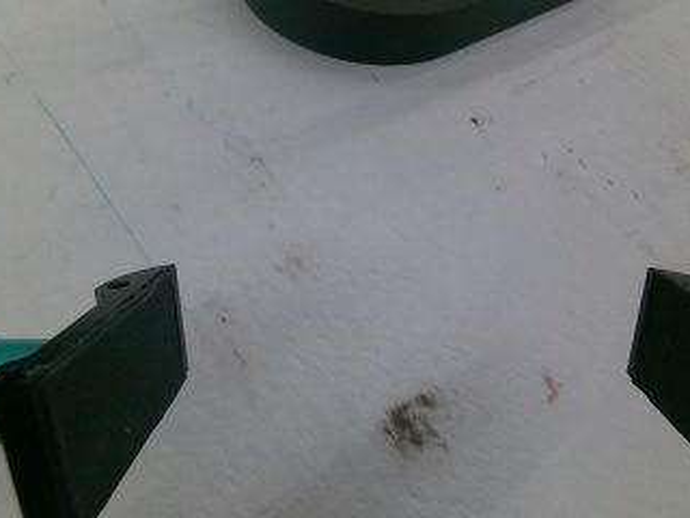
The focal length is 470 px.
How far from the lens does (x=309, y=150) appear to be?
0.215m

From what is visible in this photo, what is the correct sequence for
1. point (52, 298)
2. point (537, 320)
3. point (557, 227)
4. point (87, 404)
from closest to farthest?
point (87, 404) → point (52, 298) → point (537, 320) → point (557, 227)

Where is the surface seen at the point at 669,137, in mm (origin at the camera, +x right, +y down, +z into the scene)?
(184, -69, 258)

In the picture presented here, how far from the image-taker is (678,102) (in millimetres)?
277

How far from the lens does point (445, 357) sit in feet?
0.568

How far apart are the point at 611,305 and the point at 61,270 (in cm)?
21.7

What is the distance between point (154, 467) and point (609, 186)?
0.233 metres

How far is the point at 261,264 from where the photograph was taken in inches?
7.16

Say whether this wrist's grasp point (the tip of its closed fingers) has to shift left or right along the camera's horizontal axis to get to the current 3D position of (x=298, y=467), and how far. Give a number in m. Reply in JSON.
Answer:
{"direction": "left", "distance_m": 0.028}

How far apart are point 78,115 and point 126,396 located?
17.7 centimetres

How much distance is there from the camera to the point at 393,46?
0.244 meters

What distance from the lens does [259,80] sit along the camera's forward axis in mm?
233

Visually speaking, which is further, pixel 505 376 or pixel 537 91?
pixel 537 91

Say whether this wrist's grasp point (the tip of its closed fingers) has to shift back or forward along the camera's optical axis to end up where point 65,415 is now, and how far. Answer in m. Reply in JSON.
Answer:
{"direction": "back", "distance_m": 0.054}

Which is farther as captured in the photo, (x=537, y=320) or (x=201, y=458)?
(x=537, y=320)

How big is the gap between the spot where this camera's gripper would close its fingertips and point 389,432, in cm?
6.7

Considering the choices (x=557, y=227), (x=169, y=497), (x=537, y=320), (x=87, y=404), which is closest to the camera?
(x=87, y=404)

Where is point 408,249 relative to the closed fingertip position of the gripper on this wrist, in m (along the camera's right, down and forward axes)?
(0.013, -0.012, 0.081)

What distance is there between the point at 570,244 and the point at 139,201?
18.6 centimetres

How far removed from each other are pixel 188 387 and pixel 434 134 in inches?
6.32

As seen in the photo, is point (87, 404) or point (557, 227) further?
point (557, 227)

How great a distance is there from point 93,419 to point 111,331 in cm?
1.3

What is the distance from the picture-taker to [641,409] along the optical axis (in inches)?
6.84

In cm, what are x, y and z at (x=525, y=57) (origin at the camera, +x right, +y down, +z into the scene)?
(10.8, -12.1, 27.6)

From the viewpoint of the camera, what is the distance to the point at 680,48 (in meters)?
0.309

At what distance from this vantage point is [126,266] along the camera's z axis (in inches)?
6.83

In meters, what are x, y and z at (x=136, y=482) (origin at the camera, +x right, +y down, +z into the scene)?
(-0.061, 0.066, 0.140)
